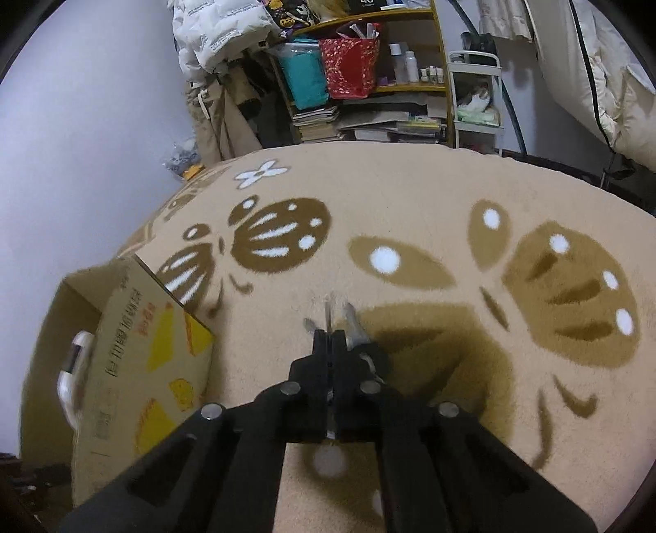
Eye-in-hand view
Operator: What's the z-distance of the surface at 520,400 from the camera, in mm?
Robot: 110 mm
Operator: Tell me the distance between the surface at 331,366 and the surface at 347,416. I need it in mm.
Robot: 28 mm
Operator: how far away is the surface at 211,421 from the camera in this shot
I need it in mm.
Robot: 61 mm
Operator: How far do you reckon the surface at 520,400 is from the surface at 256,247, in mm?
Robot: 266 mm
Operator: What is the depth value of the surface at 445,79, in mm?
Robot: 619 mm
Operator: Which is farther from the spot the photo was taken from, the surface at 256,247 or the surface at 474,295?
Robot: the surface at 256,247
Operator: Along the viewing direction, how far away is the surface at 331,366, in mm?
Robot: 97 mm
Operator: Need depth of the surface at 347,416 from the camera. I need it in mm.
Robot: 71 mm
